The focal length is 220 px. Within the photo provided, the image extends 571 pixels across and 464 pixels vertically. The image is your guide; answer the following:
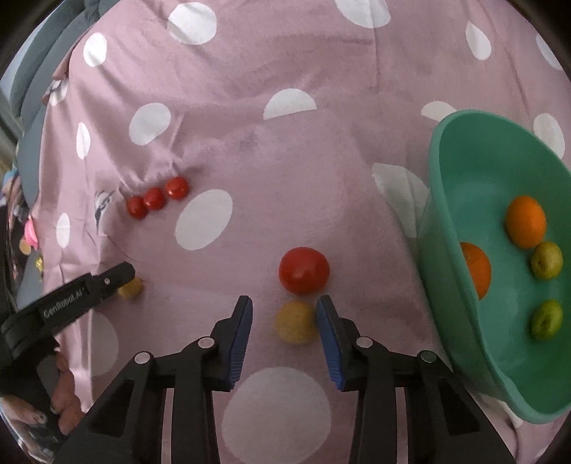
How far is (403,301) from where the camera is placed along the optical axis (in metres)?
0.10

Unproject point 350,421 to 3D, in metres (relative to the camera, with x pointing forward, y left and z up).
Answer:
(0.086, -0.036, -0.096)

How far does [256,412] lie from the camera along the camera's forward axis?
108 millimetres

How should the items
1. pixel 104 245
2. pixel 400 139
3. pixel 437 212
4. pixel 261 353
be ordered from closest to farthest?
pixel 437 212 < pixel 261 353 < pixel 400 139 < pixel 104 245

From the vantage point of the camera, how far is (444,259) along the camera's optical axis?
0.07 m

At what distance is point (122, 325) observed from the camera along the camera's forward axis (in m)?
0.17

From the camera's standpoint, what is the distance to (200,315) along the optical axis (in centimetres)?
15.9

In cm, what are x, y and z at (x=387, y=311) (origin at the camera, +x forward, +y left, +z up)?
(10.9, -5.7, -3.7)

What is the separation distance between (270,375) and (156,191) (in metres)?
0.23

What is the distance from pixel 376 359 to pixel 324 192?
0.14 meters

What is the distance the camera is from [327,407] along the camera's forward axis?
0.10 meters

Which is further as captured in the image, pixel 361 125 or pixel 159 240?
pixel 159 240

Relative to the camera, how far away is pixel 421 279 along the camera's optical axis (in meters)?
0.10

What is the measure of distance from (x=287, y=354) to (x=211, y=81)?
0.30 metres

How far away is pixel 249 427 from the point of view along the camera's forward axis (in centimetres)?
10.1

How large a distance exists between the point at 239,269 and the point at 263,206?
0.06 metres

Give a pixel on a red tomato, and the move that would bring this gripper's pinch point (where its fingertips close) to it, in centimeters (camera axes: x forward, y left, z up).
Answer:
(303, 270), offset (-0.2, -1.0, 2.1)

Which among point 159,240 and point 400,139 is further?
point 159,240
